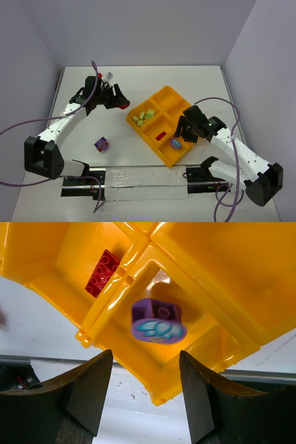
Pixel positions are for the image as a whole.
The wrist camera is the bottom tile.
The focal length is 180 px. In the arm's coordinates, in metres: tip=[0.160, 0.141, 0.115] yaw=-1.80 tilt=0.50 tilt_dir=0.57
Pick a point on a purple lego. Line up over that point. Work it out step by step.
Purple lego: at (158, 320)
Where the gripper would land: (164, 326)
Error right in the image: about -0.005 m
Error up in the image: about 0.008 m
Image right, in the arm's axes = (cos(yaw), sin(yaw)) = (cos(-1.80), sin(-1.80)) = (-0.227, -0.974)
Image up, in the arm's axes = (-sin(yaw), cos(yaw)) = (0.974, -0.227)
Move = error right * image right + error up * image up = -0.005 * (-0.227, -0.974) + 0.008 * (0.974, -0.227) = (0.009, 0.003) m
New position = tip + move = (0.160, 0.141) + (0.009, 0.003) = (0.169, 0.144) m
Length of the move = sqrt(0.009^2 + 0.003^2) = 0.009 m
Lined up already (within 0.02 m)? 0.009 < 0.02, so yes
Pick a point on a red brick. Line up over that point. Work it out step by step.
Red brick: at (102, 273)
Where the gripper would land: (164, 326)
Error right in the image: about -0.088 m
Error up in the image: about 0.042 m
Image right, in the arm's axes = (cos(yaw), sin(yaw)) = (cos(-1.80), sin(-1.80)) = (-0.227, -0.974)
Image up, in the arm's axes = (-sin(yaw), cos(yaw)) = (0.974, -0.227)
Move = error right * image right + error up * image up = -0.088 * (-0.227, -0.974) + 0.042 * (0.974, -0.227) = (0.061, 0.076) m
New position = tip + move = (0.160, 0.141) + (0.061, 0.076) = (0.221, 0.217) m
Length of the move = sqrt(0.061^2 + 0.076^2) = 0.097 m
Lined up already (within 0.02 m)? 0.097 >= 0.02, so no
